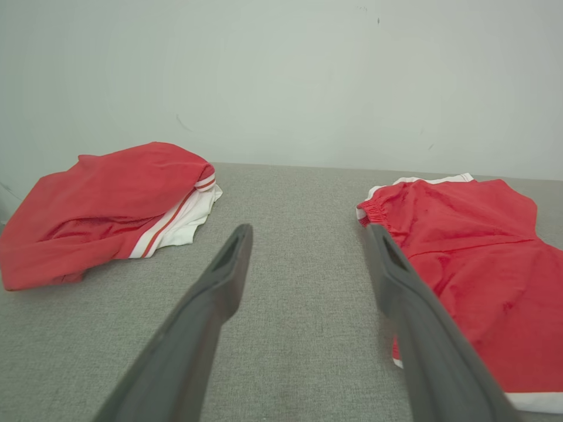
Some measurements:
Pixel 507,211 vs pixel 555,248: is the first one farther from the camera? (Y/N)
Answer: Y.
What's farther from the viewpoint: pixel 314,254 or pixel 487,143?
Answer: Pixel 487,143.
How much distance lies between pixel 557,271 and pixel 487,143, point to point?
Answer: 0.475 m.
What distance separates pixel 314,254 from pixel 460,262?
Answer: 0.143 m.
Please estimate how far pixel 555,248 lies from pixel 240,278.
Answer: 0.383 m.
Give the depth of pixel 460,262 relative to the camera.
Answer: 0.266 m.
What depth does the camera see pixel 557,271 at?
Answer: 0.269 m.
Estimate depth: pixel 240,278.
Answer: 0.086 m.
